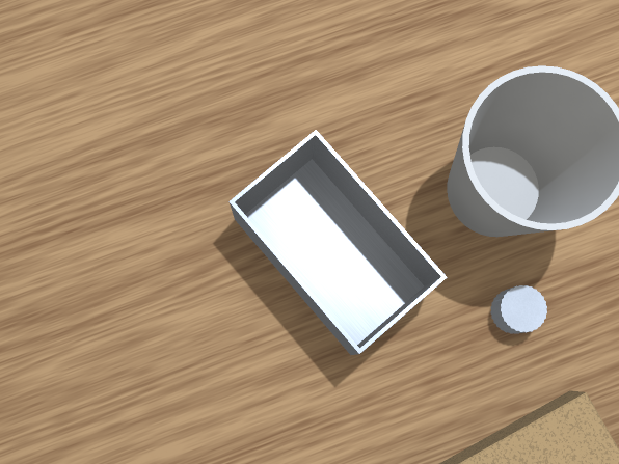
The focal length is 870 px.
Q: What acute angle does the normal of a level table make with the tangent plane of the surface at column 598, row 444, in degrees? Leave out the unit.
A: 90
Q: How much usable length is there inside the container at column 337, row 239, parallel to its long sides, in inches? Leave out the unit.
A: 3.7
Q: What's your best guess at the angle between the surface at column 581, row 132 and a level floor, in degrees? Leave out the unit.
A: 83
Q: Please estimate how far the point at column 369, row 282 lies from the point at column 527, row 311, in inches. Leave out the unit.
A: 3.3
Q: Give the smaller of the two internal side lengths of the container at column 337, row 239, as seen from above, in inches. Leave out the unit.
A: 2.1
